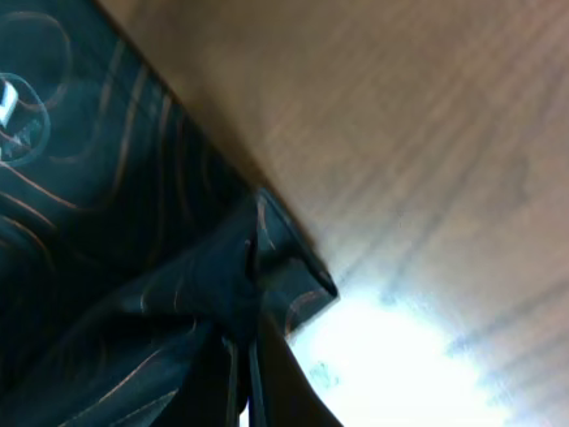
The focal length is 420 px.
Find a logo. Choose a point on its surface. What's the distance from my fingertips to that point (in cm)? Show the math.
Where the fingertips would meet: pixel (240, 346), depth ~ 9.5 cm
Logo: pixel (5, 134), depth ~ 20.1 cm
Ahead = object depth - fingertip depth = 20.1 - 9.5 = 10.6 cm
Right of the fingertips ~ -11.2 cm
Down from the fingertips ~ -6.2 cm
Straight-line distance = sqrt(ahead**2 + right**2 + down**2) = sqrt(10.6**2 + (-11.2)**2 + (-6.2)**2) = 16.6 cm
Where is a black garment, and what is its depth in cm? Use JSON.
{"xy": [60, 253], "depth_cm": 20.8}
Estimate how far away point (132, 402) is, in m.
0.22
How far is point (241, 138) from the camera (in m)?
0.20
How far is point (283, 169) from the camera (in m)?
0.20
